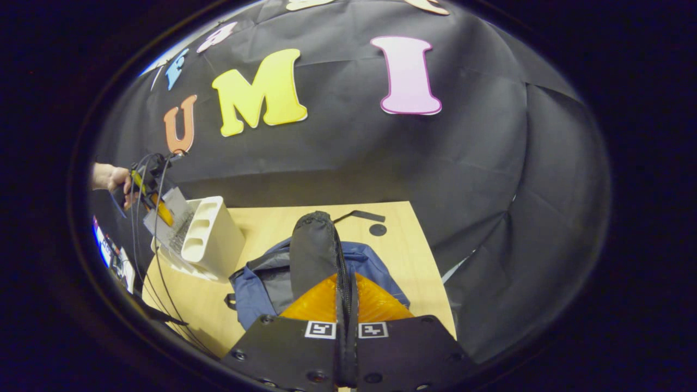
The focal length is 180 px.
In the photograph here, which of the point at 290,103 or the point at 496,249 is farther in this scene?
the point at 496,249

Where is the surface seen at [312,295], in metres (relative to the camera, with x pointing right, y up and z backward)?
(-0.022, -0.062, -0.106)

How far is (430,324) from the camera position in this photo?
6.4cm

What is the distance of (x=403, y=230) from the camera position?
1.771ft

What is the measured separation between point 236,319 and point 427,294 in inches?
19.58

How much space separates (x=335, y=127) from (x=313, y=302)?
19.83 inches

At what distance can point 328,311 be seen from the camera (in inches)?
3.47

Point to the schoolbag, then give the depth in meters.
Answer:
(261, 283), 0.384 meters

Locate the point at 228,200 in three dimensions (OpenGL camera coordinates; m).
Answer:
(-0.541, 0.065, -0.708)

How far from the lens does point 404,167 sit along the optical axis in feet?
1.75

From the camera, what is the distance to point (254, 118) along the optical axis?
0.46 m

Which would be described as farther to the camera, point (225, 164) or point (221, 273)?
point (225, 164)

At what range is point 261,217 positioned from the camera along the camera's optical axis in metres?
0.67

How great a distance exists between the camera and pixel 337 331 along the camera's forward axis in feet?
0.22

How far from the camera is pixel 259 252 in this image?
1.718 feet

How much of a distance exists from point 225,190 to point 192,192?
286mm

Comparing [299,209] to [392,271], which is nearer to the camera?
[392,271]

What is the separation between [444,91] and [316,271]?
22.38 inches
